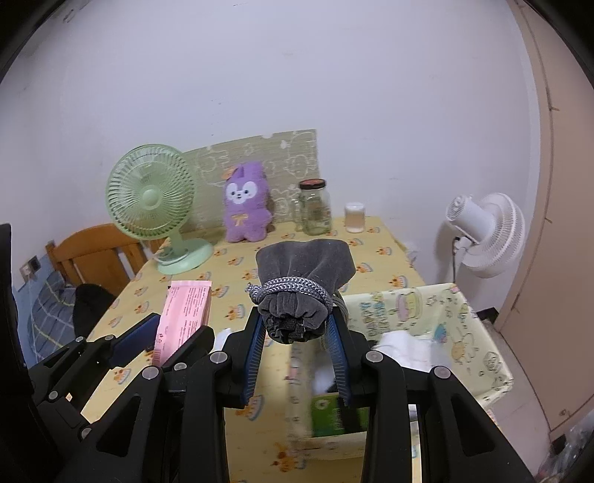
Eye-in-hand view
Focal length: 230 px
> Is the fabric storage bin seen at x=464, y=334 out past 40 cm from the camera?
nope
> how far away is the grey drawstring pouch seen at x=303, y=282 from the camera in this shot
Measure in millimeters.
104 mm
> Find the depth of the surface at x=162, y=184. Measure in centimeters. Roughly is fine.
41 cm
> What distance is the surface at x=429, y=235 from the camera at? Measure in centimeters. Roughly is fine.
75 cm
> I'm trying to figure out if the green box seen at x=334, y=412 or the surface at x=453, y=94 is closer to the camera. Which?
the green box seen at x=334, y=412
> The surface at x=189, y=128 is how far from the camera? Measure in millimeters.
572 mm
